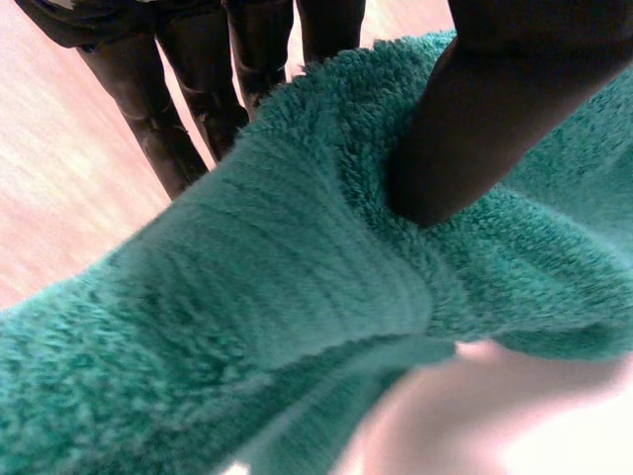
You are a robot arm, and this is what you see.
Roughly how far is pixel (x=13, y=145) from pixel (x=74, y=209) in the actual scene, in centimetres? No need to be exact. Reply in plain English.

Pixel (x=13, y=145) and pixel (x=74, y=209) sit about 10 centimetres from each other.

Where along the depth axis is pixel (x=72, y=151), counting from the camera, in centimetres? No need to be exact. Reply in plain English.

Pixel (x=72, y=151) lies at roughly 53 centimetres from the camera.

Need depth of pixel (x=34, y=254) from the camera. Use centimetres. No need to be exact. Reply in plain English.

The camera sees pixel (x=34, y=254) at a depth of 50 centimetres.

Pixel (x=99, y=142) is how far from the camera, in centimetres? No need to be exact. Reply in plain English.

From the lens, pixel (x=99, y=142) is about 54 centimetres away.

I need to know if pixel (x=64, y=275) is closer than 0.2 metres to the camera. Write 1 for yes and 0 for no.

0

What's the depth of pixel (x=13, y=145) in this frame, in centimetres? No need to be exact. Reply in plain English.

The estimated depth of pixel (x=13, y=145) from the camera is 49 centimetres.

